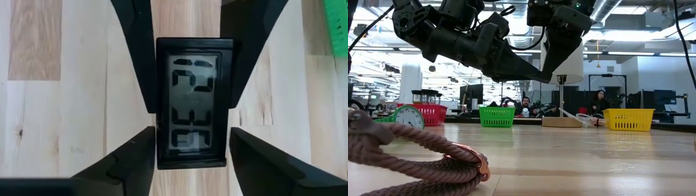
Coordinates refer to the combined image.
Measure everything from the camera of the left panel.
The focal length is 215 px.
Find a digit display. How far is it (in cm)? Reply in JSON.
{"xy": [193, 102], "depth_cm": 9.8}
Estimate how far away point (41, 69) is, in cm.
20.4
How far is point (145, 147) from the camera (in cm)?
8.1
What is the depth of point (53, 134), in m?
0.20
